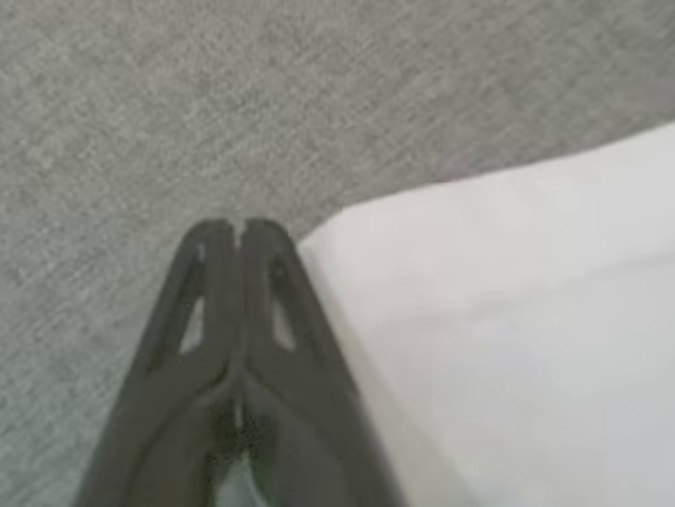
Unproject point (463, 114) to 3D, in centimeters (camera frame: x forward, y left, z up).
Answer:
(11.9, -1.8, 2.0)

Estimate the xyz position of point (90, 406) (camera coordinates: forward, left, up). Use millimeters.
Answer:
(105, 32, -20)

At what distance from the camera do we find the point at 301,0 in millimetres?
125

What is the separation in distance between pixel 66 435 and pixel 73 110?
0.155ft

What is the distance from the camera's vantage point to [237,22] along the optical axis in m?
0.12

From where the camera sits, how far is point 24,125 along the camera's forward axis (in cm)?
11.8

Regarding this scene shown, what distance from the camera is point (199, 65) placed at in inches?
4.77

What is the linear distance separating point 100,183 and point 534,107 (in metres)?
0.06

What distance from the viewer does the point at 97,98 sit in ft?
0.39

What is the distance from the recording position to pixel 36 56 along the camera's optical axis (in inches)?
4.80

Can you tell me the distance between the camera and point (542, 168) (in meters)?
0.12

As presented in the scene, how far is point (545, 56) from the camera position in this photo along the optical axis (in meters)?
0.12

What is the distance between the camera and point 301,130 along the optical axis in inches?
4.64

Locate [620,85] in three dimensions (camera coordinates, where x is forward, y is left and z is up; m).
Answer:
(0.121, -0.040, 0.024)
